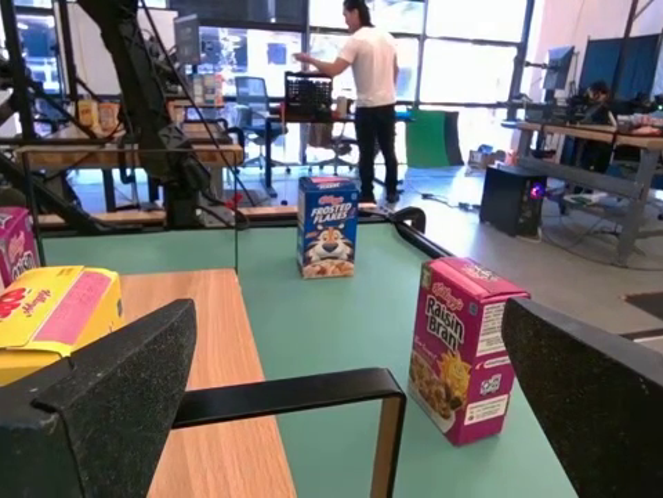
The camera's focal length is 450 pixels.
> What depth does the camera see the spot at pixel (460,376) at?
0.322 m.
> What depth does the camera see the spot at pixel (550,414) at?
0.092 m.
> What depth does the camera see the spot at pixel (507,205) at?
3.595 m.
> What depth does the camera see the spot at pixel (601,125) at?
3.578 m.
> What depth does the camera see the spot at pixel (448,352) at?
0.331 m.
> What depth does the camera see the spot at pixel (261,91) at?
4.134 m.
